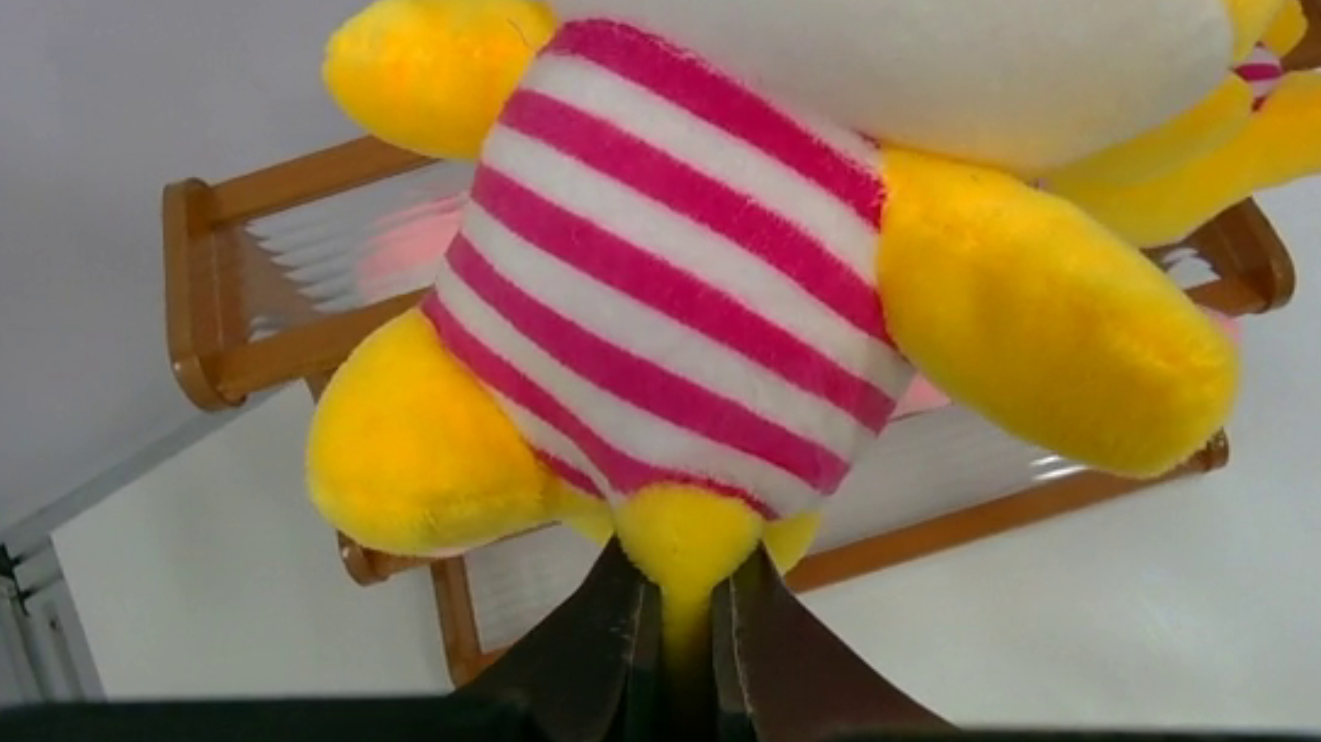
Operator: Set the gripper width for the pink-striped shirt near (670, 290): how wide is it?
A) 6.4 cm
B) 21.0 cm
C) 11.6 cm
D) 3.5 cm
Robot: A) 6.4 cm
